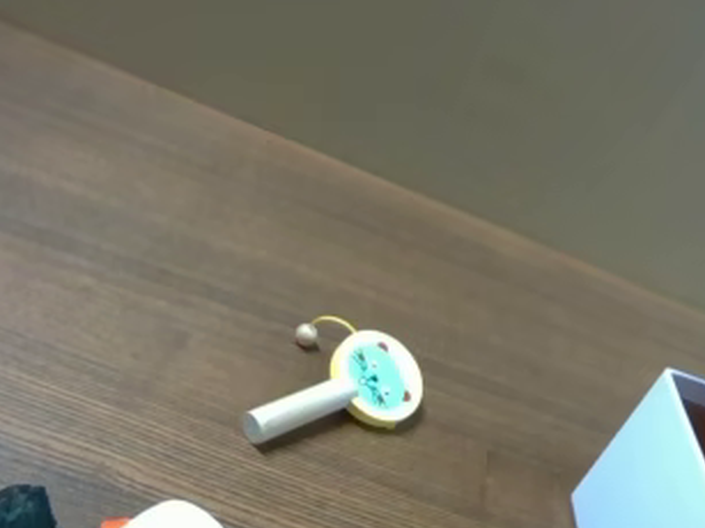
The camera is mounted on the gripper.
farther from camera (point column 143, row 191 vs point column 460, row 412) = point column 143, row 191
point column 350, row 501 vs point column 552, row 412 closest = point column 350, row 501
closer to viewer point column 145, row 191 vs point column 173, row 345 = point column 173, row 345
